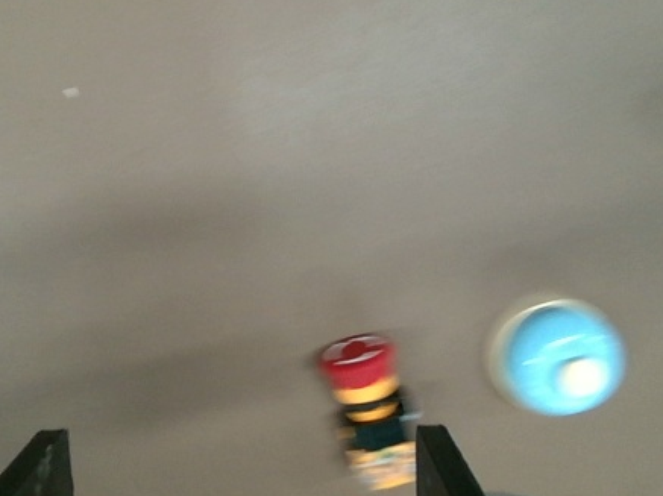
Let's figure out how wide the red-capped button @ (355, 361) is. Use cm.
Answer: Approximately 3.8 centimetres.
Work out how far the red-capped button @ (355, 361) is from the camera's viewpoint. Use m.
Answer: It's roughly 0.302 metres from the lens.
